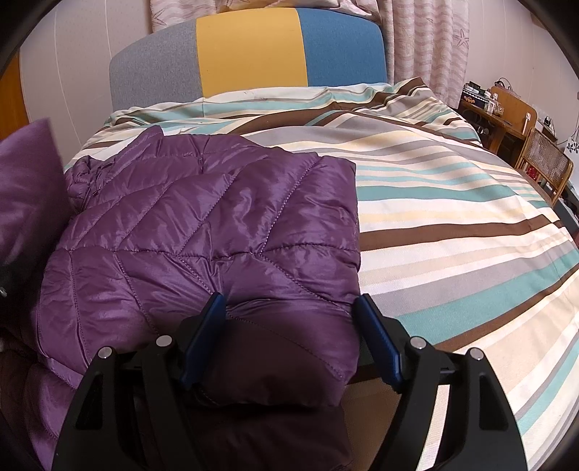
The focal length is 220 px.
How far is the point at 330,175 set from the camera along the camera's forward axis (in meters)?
0.15

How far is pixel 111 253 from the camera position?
0.12 metres

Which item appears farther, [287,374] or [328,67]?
[328,67]

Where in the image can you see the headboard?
(250, 51)

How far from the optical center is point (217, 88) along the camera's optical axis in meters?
0.61

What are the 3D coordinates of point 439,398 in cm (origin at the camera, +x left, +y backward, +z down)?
(-7.6, -7.3, 7.9)

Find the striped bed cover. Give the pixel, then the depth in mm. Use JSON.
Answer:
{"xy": [452, 232], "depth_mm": 152}

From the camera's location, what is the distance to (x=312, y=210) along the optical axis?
0.13 m

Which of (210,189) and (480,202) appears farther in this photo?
(480,202)

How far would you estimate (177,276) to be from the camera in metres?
0.11

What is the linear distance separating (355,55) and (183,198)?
0.93 meters

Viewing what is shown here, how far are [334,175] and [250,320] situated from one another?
11.2 centimetres

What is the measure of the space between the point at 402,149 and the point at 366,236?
0.14 meters

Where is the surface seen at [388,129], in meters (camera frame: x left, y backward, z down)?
(-0.120, -0.227, -0.138)

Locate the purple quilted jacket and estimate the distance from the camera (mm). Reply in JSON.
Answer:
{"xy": [203, 232], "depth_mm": 129}

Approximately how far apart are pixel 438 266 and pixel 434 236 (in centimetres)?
3.0

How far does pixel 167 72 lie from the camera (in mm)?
526

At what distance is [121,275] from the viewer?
0.11 meters

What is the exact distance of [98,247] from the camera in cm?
12.1

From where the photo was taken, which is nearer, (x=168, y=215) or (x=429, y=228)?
(x=168, y=215)
